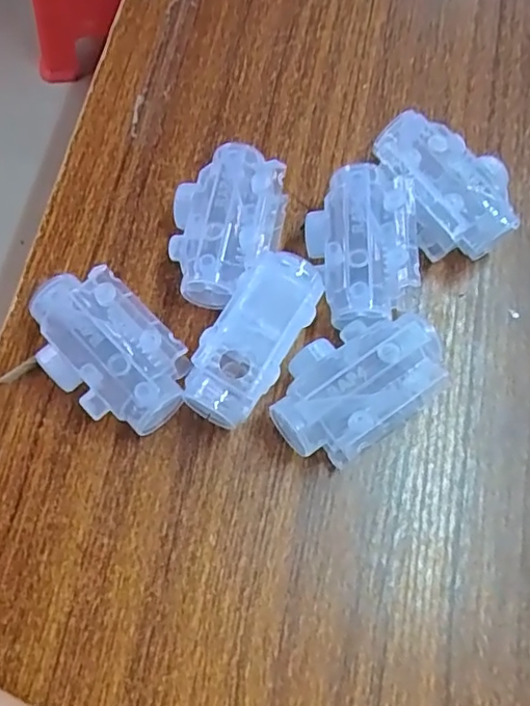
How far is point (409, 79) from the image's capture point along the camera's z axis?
1.019 ft

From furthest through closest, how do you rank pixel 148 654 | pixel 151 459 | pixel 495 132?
pixel 495 132 → pixel 151 459 → pixel 148 654

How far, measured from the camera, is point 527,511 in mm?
245

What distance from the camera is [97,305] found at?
22.7 centimetres

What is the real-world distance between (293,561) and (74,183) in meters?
0.193

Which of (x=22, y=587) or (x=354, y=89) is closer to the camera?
(x=22, y=587)

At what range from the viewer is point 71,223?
0.267 meters

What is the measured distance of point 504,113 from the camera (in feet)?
1.020

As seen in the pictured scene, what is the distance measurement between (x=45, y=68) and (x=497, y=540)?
1150mm

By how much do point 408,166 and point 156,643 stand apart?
0.709 ft

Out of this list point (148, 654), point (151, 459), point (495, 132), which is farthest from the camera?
point (495, 132)

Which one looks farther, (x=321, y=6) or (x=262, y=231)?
(x=321, y=6)

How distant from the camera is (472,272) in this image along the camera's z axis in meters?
0.279

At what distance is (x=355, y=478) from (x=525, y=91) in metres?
0.215

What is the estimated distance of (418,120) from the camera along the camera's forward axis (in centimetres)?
27.2

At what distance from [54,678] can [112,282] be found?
5.88 inches

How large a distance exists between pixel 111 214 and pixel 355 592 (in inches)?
7.55

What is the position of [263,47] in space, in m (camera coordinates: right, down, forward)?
(-0.002, -0.153, 0.308)

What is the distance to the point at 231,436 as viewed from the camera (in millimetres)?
243

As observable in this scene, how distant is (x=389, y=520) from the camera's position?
240 millimetres

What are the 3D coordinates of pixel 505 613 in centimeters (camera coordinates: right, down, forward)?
(9.0, 10.0, 23.1)

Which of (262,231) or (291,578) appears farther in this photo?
(262,231)

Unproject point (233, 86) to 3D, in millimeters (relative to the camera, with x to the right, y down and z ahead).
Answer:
(-17, -130, 297)
